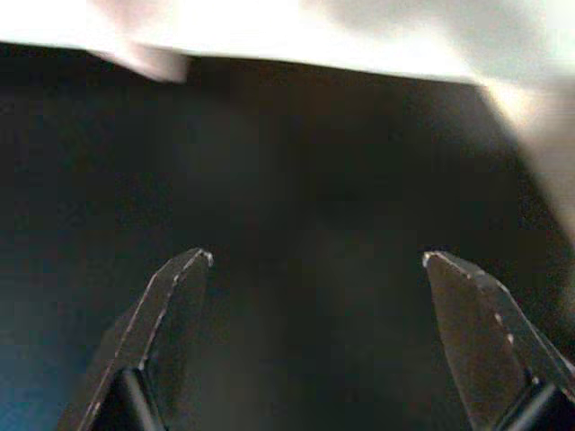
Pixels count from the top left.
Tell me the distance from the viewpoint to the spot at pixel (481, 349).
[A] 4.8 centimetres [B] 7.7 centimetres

B

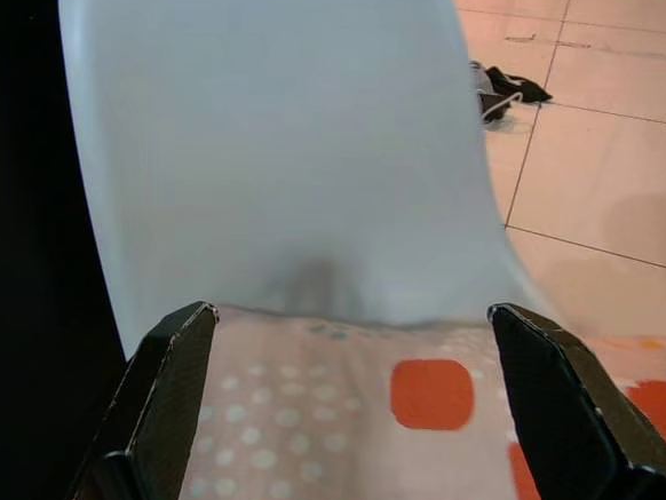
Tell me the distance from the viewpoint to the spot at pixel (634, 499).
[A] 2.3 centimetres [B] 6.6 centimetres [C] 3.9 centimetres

B

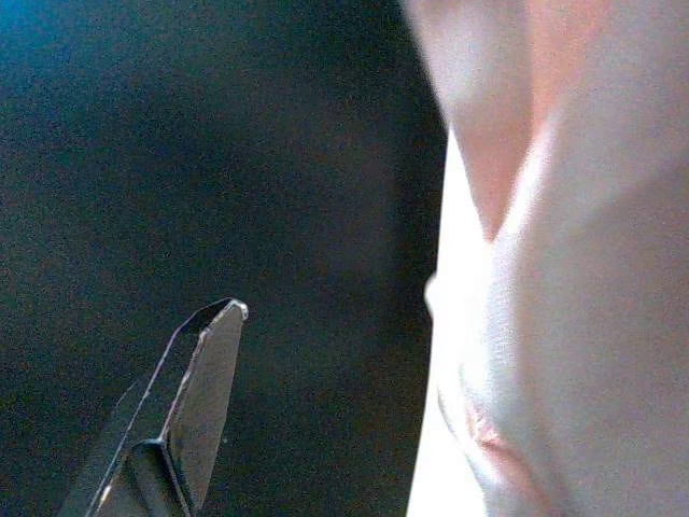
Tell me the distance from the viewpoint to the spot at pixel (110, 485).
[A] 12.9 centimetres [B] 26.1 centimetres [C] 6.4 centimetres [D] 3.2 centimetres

C

